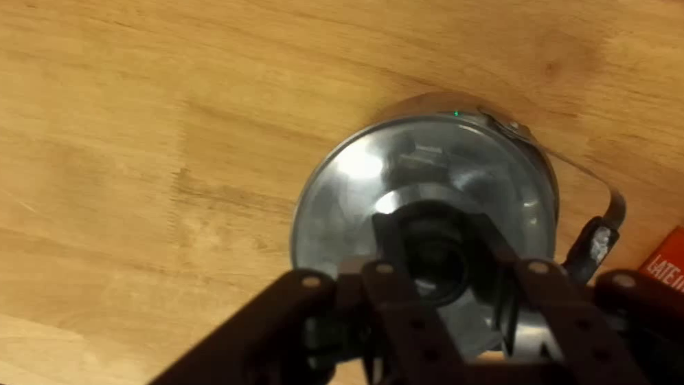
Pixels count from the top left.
Quick one: depth of the spot at <612, 383>? -> Around 79mm.
I need to know if the lid at <432, 160> is closer than 100mm to the camera. True or false? -> False
How much more distant from the viewpoint is the spot at <115, 366> than the spot at <479, 31>? -> Around 119mm, I think.
Distance of the spot at <224, 298> from the lens? -> About 366mm.
